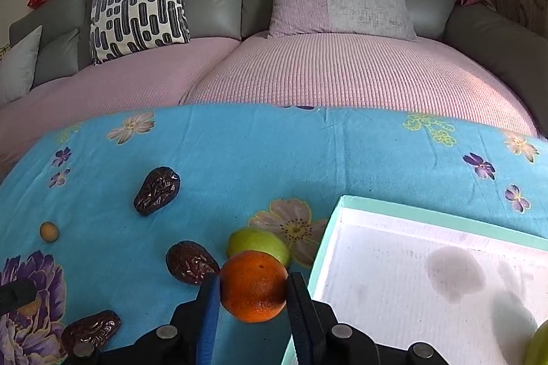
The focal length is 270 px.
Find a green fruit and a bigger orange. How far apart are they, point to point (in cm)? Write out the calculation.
Green fruit: pixel (247, 238), depth ≈ 19.8 cm
Bigger orange: pixel (252, 276), depth ≈ 12.2 cm
Offset across the image ≈ 1.0 cm
Depth offset = 19.8 - 12.2 = 7.6 cm
Total distance = sqrt(offset across the image^2 + depth offset^2) = sqrt(1.0^2 + 7.6^2) = 7.7 cm
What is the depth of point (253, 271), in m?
0.123
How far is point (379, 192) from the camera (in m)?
0.242
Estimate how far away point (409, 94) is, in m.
0.368
